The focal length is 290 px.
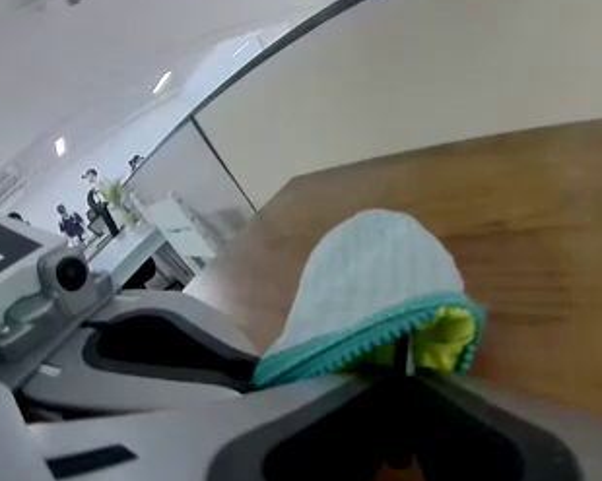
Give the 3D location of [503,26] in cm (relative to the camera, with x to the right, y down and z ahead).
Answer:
(22.9, -27.4, 24.8)

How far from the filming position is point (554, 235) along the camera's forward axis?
0.585ft

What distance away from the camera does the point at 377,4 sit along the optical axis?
337 millimetres

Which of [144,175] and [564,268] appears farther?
[144,175]

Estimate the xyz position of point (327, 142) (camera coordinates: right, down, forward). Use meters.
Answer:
(0.046, -0.199, 0.583)

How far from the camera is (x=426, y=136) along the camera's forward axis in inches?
16.98

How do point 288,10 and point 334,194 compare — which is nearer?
point 334,194

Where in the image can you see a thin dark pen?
(402,353)

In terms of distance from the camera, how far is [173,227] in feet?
3.365

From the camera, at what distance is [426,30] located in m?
0.318

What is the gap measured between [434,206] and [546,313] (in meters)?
0.191

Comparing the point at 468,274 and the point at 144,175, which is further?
the point at 144,175

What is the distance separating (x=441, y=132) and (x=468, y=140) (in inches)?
1.90

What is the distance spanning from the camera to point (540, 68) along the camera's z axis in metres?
0.248

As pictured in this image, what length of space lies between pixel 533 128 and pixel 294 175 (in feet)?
1.775

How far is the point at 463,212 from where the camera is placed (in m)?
0.272

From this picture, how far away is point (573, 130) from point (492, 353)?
0.323 meters

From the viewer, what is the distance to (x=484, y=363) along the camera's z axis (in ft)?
0.503
